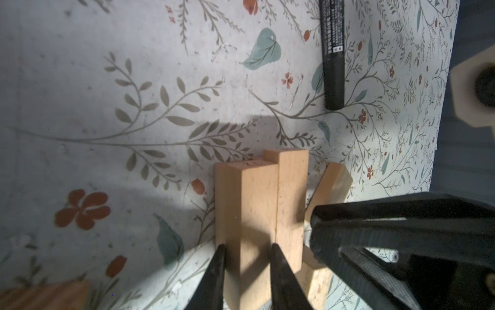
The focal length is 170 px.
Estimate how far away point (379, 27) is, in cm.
19.5
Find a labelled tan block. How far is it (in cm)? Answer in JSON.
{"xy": [246, 181], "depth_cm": 8.2}
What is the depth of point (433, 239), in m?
0.072
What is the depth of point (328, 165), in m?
0.171
